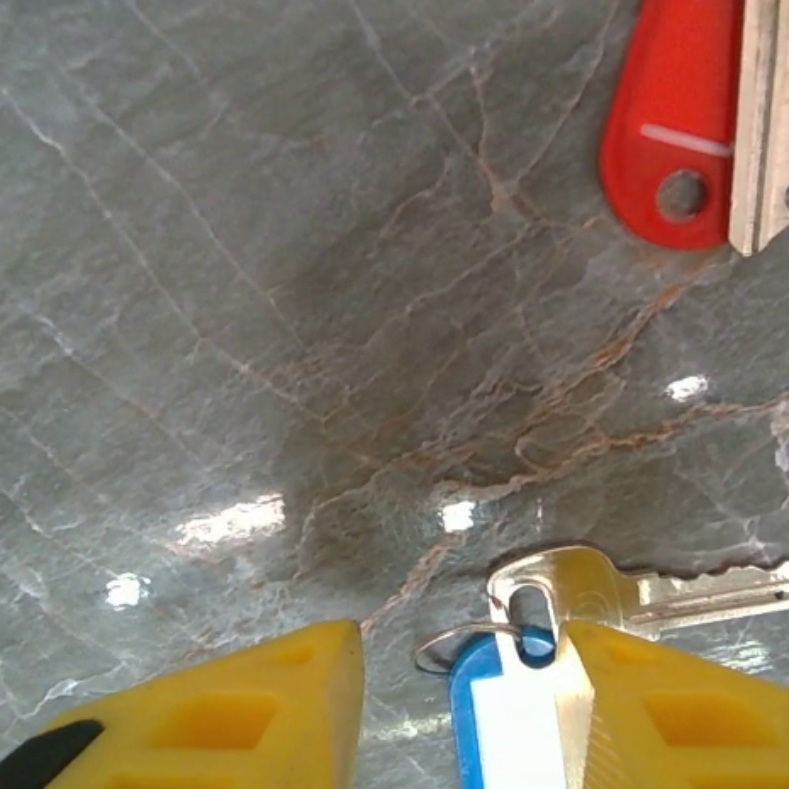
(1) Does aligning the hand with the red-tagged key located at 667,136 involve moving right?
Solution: Yes.
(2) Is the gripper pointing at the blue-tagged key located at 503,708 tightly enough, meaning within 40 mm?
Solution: Yes.
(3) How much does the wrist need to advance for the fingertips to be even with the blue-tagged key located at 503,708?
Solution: 7 mm.
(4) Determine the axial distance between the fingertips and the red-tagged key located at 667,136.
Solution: 12 mm.
